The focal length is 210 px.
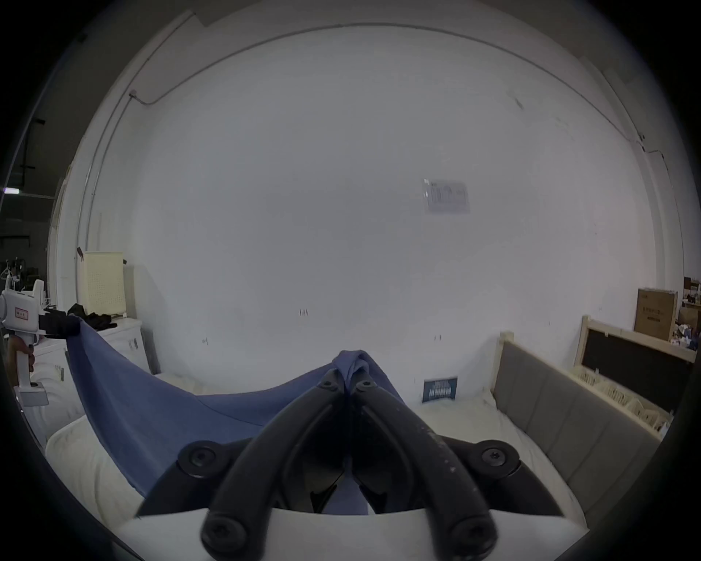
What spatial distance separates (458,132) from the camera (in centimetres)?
81.5

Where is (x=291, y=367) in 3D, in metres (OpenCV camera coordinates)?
(-0.298, 0.432, 0.953)

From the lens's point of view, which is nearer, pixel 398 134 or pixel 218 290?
pixel 398 134

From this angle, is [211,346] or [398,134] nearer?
[398,134]

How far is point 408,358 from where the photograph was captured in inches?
35.81

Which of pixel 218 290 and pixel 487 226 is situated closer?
pixel 487 226

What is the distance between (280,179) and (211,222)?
46.5cm

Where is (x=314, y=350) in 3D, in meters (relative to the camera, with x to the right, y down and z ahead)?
(-0.173, 0.329, 0.940)

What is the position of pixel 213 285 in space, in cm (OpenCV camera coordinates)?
(-74.4, 2.1, 97.0)

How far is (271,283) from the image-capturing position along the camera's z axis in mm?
941

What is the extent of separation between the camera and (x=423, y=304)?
0.892 metres

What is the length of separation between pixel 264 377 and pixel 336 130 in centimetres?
133.1

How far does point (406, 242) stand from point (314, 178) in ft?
1.721

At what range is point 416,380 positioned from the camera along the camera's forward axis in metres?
0.910

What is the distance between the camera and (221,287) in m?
0.966

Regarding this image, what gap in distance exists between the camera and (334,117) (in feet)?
2.818

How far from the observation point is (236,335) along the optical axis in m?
0.973

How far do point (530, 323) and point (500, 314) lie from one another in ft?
0.823

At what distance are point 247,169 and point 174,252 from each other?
27.67 inches

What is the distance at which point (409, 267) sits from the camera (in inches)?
34.99

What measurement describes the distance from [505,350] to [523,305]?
30.0cm
